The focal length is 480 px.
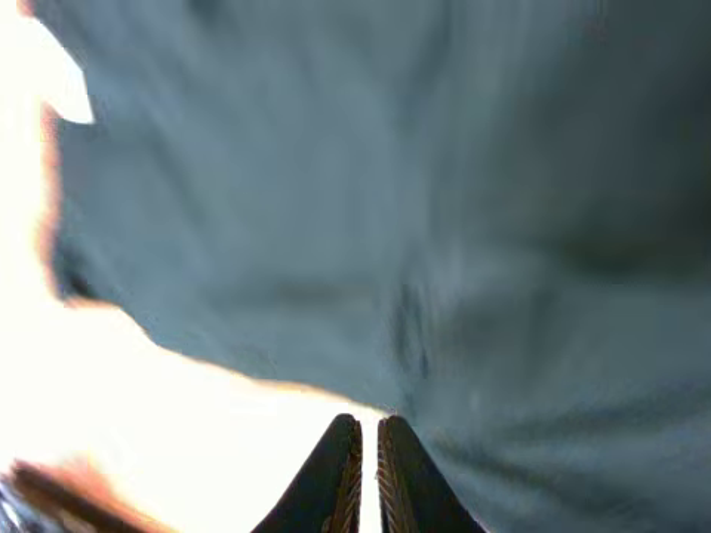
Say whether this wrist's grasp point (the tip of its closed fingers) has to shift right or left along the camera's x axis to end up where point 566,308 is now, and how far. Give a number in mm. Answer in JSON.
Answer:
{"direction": "right", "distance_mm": 66}

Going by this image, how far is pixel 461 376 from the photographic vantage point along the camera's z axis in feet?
0.602

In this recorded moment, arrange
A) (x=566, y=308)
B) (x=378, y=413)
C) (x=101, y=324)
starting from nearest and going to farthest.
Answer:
1. (x=566, y=308)
2. (x=378, y=413)
3. (x=101, y=324)

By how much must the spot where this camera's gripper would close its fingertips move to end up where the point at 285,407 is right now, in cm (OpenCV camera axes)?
(-3.7, 3.7, 14.7)

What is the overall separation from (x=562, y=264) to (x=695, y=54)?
0.214ft

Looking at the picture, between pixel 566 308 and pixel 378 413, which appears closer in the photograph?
pixel 566 308

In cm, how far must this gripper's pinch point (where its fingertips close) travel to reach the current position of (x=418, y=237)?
9.2

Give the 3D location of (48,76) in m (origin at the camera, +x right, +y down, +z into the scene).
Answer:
(-0.155, -0.096, 0.244)

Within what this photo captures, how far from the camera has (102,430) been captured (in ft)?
1.170

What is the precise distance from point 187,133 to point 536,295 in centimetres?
15.8

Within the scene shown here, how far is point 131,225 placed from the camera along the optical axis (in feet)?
0.832

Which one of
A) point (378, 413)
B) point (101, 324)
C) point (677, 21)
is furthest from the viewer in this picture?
point (101, 324)

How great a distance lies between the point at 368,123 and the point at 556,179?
6.5 cm

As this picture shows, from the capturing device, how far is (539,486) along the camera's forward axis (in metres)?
0.183

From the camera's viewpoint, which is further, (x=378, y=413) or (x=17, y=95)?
(x=17, y=95)

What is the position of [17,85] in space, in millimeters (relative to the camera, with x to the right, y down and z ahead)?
(-182, -97, 260)

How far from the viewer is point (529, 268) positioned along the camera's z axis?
0.156 meters

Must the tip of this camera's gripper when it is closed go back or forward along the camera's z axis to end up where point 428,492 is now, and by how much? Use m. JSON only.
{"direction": "back", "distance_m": 0.033}

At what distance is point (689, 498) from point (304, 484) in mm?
156

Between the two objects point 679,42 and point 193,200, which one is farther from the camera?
point 193,200

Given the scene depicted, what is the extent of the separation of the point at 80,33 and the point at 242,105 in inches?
3.85

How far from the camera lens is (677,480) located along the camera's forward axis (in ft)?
0.509

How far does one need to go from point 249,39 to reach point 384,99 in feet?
0.194

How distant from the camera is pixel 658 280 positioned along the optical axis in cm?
13.8

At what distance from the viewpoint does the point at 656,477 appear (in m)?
0.158

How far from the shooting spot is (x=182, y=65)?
0.198m

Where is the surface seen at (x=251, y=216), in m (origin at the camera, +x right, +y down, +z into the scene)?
(-0.045, -0.021, 0.209)
